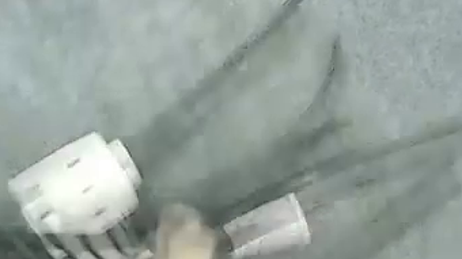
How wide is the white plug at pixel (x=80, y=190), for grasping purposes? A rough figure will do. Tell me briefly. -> I'd say 5 cm.
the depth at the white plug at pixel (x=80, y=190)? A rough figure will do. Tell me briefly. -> Somewhere near 27 cm.
